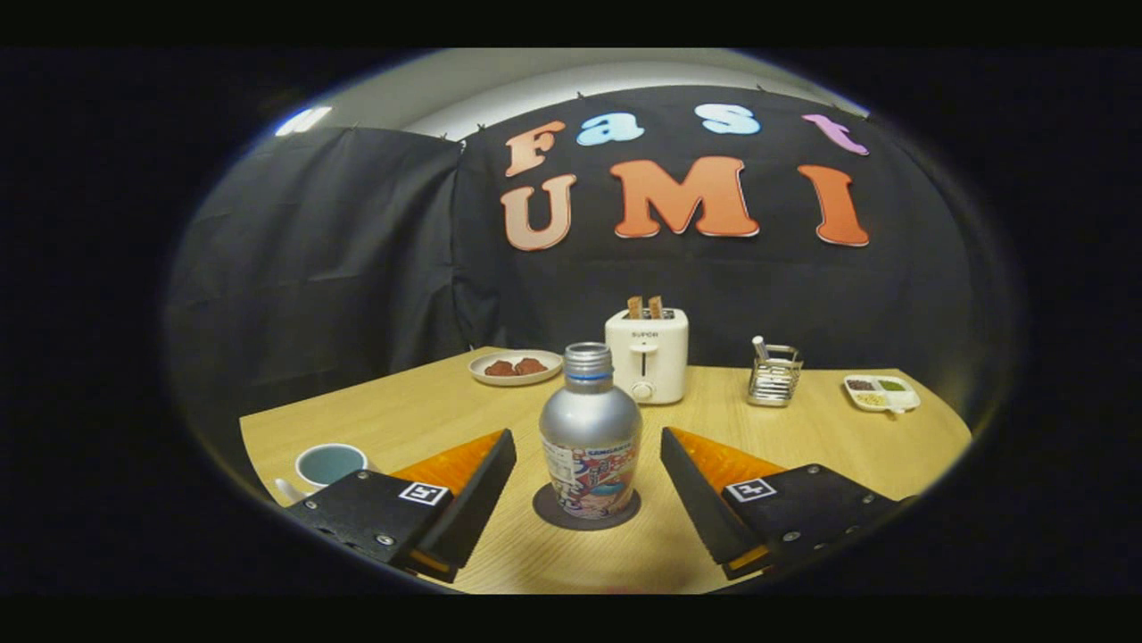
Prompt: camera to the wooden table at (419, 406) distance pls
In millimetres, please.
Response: 470 mm

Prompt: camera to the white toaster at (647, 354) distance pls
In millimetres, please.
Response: 459 mm

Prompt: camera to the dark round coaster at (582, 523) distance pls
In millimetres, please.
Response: 208 mm

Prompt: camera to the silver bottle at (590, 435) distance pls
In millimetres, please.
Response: 179 mm

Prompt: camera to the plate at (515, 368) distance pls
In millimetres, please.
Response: 666 mm

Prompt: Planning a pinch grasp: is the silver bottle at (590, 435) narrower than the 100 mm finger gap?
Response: Yes

